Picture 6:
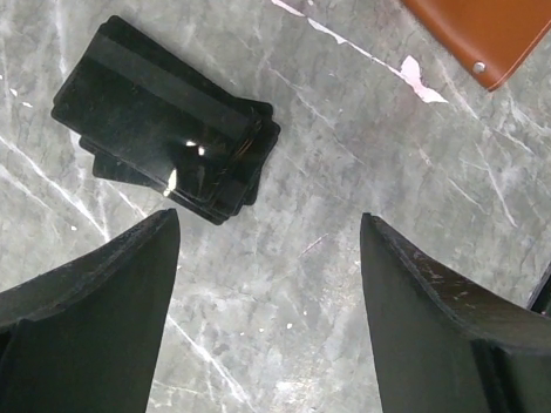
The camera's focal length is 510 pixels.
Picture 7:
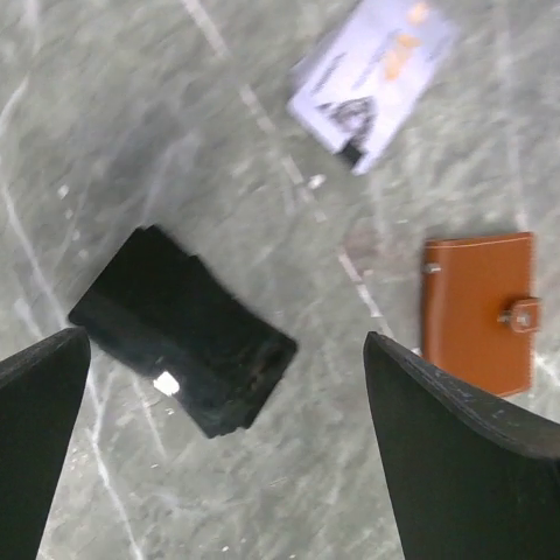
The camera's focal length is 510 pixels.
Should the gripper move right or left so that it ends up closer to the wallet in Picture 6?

right

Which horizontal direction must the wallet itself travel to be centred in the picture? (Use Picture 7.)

left

